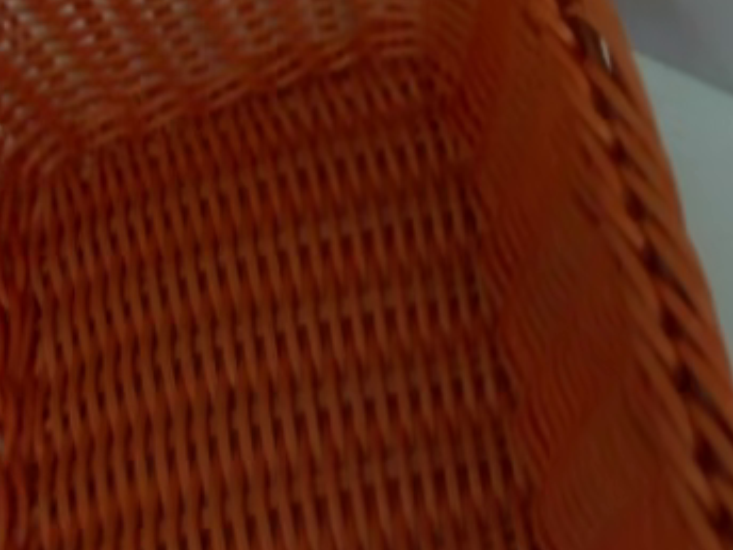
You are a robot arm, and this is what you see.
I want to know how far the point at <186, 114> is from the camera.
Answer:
approx. 406 mm
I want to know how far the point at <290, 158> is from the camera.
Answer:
approx. 393 mm
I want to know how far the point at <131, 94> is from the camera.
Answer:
approx. 399 mm
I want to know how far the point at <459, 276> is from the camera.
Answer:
approx. 359 mm
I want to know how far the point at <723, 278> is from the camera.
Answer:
approx. 332 mm
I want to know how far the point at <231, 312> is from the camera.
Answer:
approx. 373 mm
